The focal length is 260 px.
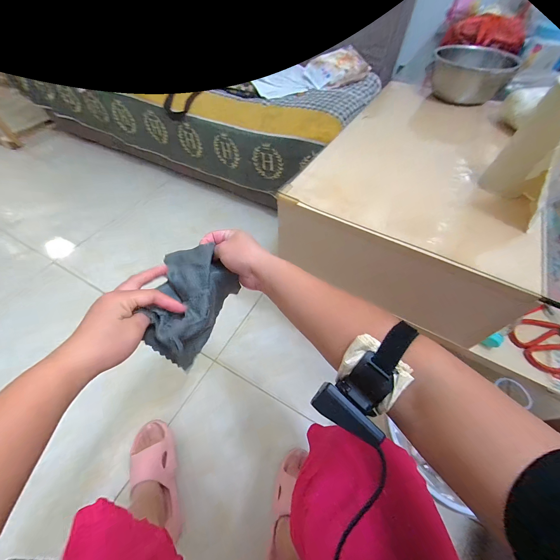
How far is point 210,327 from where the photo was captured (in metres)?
0.415

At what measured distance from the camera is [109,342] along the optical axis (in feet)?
0.797

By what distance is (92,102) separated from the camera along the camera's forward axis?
4.066ft

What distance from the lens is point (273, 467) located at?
67.4cm

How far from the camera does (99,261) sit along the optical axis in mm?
1062

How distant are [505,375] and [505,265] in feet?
0.716

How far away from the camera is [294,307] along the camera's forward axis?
297mm

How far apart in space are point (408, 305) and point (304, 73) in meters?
1.159

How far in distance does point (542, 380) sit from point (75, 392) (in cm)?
71.2

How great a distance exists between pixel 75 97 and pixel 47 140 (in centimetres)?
57.1

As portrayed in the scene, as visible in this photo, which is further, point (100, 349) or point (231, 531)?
point (231, 531)

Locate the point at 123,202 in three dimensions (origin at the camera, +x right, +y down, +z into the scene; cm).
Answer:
(-83.7, -41.7, 137.5)

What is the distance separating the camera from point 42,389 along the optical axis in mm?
204

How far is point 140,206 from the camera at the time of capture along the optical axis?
1.337 m

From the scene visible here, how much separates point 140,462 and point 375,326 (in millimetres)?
657

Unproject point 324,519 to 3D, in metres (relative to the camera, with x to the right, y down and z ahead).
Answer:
(0.053, 0.285, 0.305)

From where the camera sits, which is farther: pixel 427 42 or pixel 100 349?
pixel 427 42

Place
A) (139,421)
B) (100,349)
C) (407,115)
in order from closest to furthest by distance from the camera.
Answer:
(100,349)
(139,421)
(407,115)

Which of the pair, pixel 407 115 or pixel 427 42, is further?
pixel 427 42

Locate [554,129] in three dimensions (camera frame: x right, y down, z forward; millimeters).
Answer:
(391, -214, 366)

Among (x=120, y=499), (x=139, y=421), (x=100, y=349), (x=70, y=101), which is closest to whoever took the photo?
(x=100, y=349)

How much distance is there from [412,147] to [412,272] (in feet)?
1.433

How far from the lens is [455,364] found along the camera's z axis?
0.723ft
